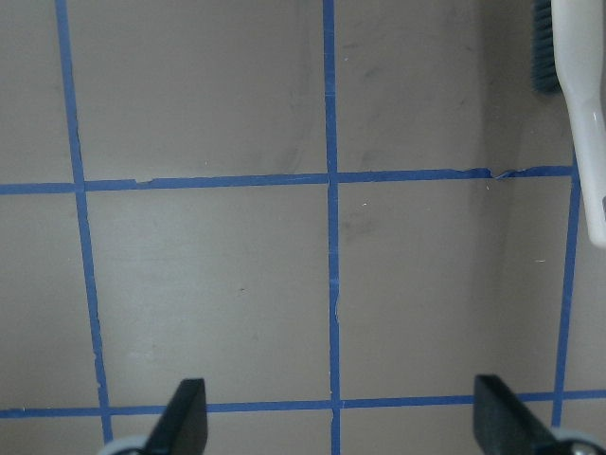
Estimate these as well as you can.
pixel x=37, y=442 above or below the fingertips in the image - below
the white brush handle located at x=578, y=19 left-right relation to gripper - right
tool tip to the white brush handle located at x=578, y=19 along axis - 8.2 in
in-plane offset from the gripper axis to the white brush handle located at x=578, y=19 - 8.1 in to the right, 8.2 in up
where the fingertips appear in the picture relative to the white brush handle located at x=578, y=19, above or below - below
